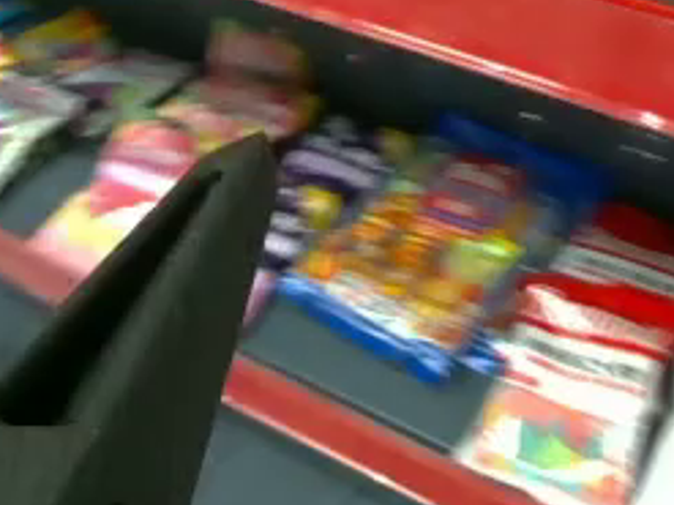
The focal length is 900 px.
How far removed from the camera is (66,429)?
0.282ft

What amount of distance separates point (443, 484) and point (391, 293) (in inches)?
5.89

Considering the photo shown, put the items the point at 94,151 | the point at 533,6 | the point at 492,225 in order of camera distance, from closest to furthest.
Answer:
the point at 533,6, the point at 492,225, the point at 94,151

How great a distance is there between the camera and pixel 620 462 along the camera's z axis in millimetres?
587

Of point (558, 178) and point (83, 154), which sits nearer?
point (558, 178)

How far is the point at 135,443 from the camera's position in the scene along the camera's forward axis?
0.303ft

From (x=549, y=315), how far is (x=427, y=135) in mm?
236

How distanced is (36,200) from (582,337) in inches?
21.25

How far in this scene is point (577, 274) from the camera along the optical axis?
697 millimetres

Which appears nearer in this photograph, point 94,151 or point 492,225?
point 492,225

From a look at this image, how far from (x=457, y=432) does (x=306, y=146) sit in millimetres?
338

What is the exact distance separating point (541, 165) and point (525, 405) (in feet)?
0.762

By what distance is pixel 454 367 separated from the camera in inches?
26.85

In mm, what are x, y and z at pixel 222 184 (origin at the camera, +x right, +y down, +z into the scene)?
(-13, -8, 116)

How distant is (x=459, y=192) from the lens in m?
0.763

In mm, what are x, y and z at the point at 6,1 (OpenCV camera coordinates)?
(-377, -298, 1157)

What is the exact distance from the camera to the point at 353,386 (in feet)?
2.294

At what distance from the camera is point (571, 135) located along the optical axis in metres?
0.762

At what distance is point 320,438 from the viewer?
2.349ft

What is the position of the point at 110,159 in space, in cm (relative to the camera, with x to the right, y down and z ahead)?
(-19.9, -8.6, 89.0)

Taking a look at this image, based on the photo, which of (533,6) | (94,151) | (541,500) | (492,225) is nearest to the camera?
(533,6)

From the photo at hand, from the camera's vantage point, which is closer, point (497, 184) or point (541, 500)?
point (541, 500)

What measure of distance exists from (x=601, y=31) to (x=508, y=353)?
1.402ft
